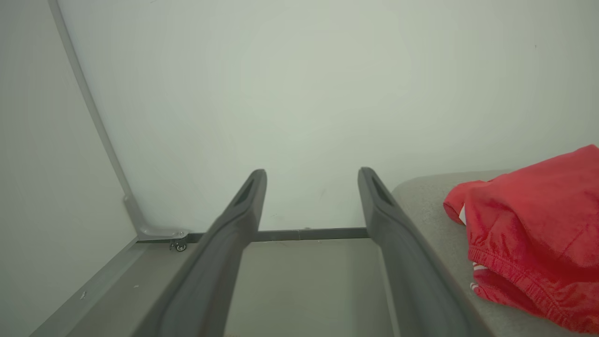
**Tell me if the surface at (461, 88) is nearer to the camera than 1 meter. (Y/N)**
Y

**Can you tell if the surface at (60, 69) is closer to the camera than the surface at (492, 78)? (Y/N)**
N

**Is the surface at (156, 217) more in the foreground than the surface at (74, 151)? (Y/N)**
N

